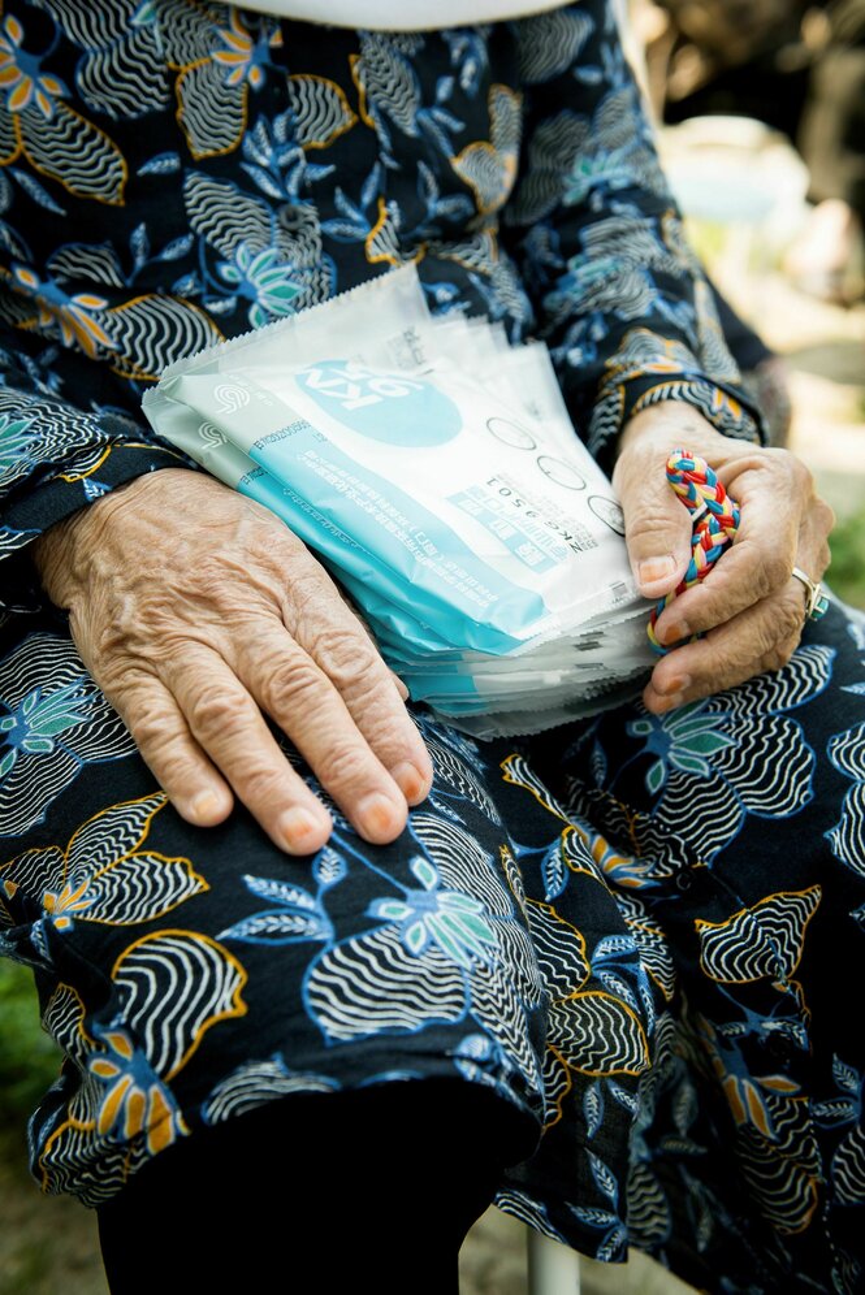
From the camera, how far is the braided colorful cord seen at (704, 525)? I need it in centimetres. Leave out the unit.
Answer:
53.0
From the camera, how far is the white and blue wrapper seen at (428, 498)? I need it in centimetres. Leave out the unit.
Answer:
49.5
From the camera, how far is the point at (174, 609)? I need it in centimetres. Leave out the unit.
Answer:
48.2
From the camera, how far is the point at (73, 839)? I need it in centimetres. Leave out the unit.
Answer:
45.6
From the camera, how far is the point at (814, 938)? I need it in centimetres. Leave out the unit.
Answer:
52.6
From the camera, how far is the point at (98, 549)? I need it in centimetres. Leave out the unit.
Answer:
50.1
